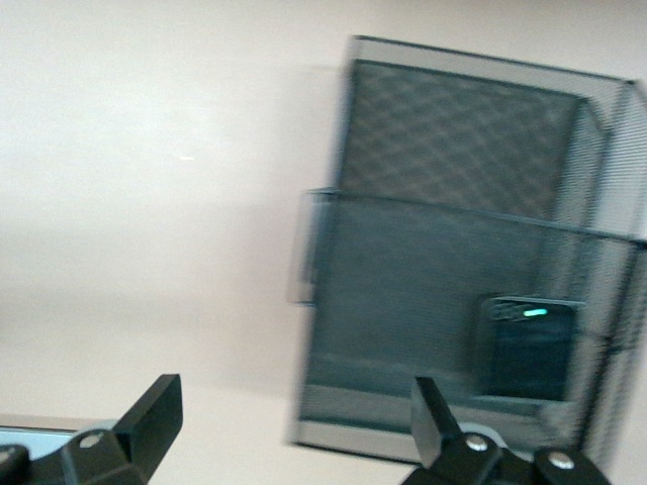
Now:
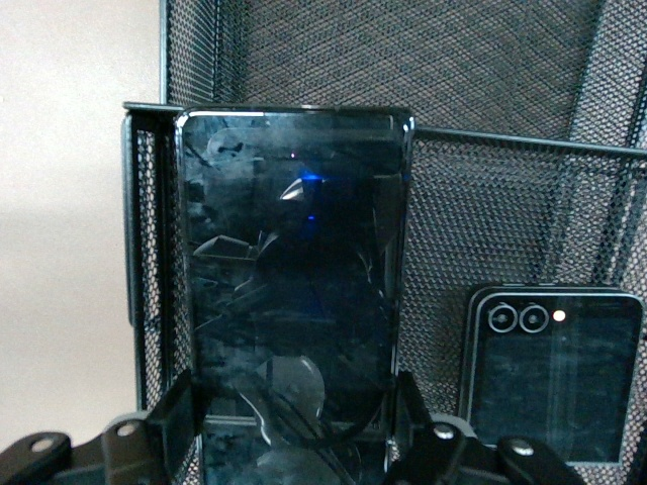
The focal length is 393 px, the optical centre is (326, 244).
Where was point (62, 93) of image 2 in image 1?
[228, 157]
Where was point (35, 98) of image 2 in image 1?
[211, 159]
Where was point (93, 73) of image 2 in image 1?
[250, 146]
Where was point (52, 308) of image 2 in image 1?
[195, 296]
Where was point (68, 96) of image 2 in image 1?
[231, 159]
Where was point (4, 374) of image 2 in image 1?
[155, 339]
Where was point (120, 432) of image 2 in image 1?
on the gripper
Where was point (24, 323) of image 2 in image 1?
[175, 305]
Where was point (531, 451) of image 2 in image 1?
on the gripper
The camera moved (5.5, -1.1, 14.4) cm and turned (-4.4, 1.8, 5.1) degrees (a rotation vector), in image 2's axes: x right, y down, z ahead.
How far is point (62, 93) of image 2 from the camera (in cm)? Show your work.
Same point in image 1: (228, 157)
Lens distortion: small
Corrected for the turn = (228, 157) rotated by (4.4, -1.8, -5.1) degrees = (204, 134)
Disparity in x = 204 - 62 = 142 px
Pixels from centre = 204 - 326 = -122 px
Depth = (focal length * move right - pixels from centre * move ahead) / disparity = (393 * 5.5 - (-122) * 14.4) / 142 = (2161.5 - (-1756.8)) / 142 = 3918.3 / 142 = 27.6 cm
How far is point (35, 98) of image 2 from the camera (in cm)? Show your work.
Same point in image 1: (211, 159)
Lens distortion: small
Corrected for the turn = (211, 159) rotated by (4.4, -1.8, -5.1) degrees = (186, 137)
Disparity in x = 186 - 35 = 151 px
Pixels from centre = 186 - 326 = -140 px
Depth = (focal length * move right - pixels from centre * move ahead) / disparity = (393 * 5.5 - (-140) * 14.4) / 151 = (2161.5 - (-2016)) / 151 = 4177.5 / 151 = 27.7 cm
